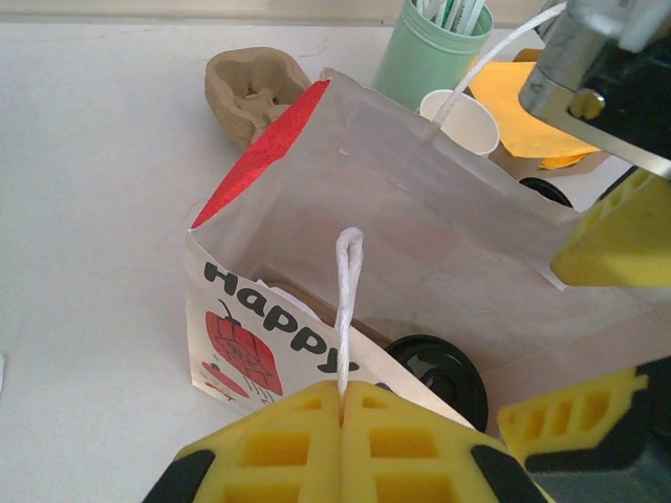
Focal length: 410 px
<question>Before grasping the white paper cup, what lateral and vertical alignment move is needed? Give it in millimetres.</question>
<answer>right by 138 and up by 3</answer>
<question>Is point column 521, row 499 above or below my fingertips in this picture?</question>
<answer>below</answer>
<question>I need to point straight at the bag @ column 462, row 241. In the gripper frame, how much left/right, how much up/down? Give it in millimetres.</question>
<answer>right by 73 and down by 30</answer>
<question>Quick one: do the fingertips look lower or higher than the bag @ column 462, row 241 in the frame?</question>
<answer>lower</answer>
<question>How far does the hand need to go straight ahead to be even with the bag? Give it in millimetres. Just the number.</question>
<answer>157</answer>
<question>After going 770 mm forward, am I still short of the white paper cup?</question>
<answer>no</answer>
